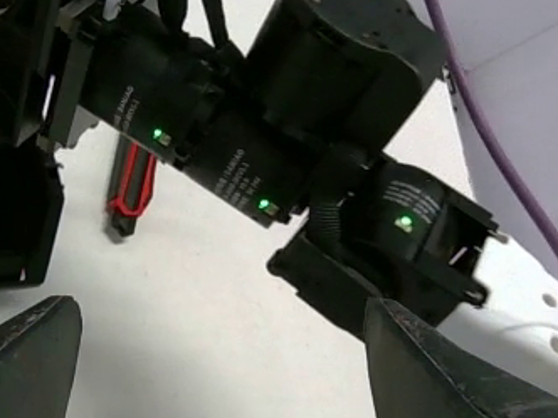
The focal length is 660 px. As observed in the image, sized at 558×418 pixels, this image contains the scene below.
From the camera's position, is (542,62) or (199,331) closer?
(199,331)

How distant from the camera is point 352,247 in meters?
0.28

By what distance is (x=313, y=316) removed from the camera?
0.61 meters

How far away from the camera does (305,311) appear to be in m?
0.61

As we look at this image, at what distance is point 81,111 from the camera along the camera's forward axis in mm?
305

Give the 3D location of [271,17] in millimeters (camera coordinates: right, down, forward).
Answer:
(-3, -74, 260)

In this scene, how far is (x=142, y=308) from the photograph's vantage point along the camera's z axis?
0.49 metres

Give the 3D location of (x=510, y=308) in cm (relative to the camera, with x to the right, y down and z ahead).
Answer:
(9.9, 4.3, 28.8)

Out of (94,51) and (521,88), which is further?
(521,88)

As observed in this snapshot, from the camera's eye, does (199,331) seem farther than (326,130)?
Yes

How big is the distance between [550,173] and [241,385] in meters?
0.60

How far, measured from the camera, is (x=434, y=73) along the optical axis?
0.26 m

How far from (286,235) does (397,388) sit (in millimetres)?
507

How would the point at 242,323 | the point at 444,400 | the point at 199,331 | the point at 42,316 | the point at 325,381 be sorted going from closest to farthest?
the point at 444,400 → the point at 42,316 → the point at 199,331 → the point at 242,323 → the point at 325,381

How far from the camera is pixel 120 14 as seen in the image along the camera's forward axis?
28.5 cm

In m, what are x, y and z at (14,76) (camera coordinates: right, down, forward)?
(-0.124, -0.062, 0.306)

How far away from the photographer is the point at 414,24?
261 millimetres

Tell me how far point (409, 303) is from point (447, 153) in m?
0.66

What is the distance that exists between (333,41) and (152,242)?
31.1 cm

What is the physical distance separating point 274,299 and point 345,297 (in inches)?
12.11

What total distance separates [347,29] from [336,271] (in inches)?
3.89

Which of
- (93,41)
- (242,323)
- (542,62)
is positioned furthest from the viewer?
(542,62)

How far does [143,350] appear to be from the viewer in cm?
47.8
